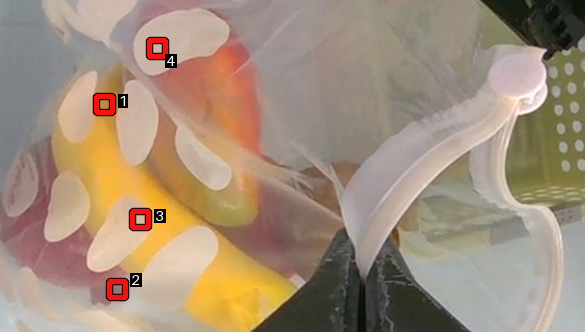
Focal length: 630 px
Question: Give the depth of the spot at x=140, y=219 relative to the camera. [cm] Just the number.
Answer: 21.0

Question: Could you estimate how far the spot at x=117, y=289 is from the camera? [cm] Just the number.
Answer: 21.8

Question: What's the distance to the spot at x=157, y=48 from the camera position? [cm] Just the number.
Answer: 20.7

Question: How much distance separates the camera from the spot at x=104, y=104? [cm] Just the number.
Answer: 22.3

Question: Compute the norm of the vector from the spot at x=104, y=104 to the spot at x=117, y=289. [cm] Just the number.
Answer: 6.3

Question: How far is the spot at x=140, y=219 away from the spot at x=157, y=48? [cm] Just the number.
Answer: 5.5

